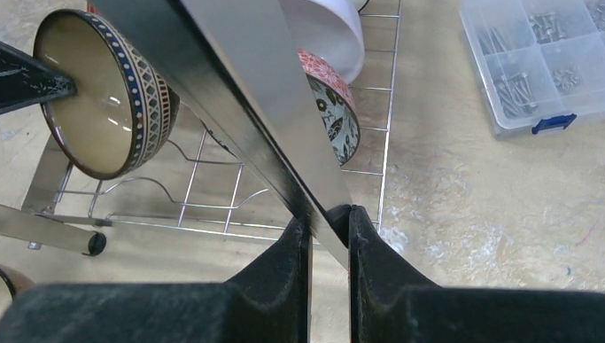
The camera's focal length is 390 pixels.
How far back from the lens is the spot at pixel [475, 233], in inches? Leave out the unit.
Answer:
12.1
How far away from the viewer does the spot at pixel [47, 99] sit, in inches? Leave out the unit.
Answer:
11.4
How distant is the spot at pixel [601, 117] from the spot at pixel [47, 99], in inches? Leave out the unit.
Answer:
16.9
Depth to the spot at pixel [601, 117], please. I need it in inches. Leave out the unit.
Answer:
11.7
